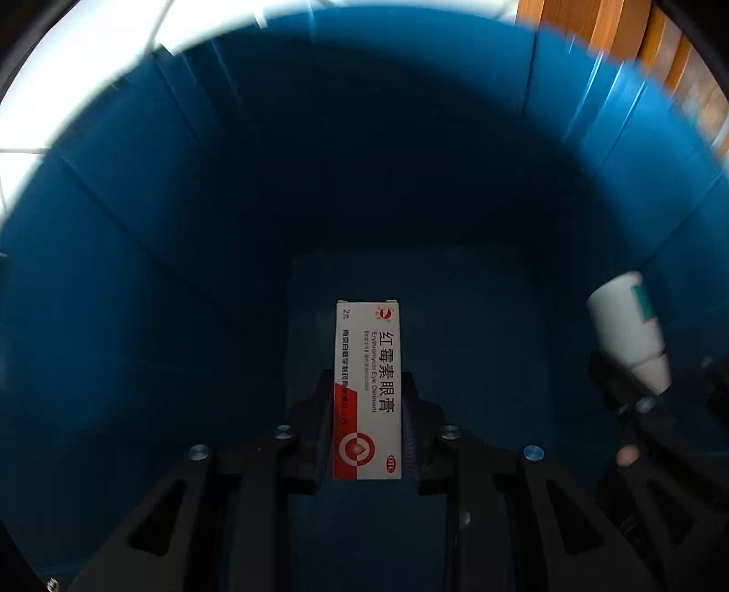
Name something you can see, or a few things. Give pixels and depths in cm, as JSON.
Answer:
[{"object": "blue container", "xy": [182, 227], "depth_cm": 15.8}]

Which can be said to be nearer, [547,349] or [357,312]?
[357,312]

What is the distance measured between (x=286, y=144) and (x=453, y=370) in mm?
275

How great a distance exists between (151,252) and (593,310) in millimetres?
355

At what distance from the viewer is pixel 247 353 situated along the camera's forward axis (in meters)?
0.23

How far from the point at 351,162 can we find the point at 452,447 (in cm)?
23.1

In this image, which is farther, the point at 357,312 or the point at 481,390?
the point at 481,390

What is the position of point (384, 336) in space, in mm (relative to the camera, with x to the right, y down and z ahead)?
(9, 13, 116)

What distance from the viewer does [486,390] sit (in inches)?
10.89

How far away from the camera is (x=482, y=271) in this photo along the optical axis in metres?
0.33

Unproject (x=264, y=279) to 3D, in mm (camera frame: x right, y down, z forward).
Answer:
(-101, -27, 274)

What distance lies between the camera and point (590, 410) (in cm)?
19.6

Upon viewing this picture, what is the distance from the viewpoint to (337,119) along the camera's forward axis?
0.607 feet

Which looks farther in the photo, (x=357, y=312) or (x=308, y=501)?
(x=308, y=501)

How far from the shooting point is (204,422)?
0.547ft

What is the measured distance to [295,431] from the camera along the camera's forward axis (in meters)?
0.08

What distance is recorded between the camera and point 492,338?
0.30 m

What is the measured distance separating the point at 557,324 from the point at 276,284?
319 millimetres
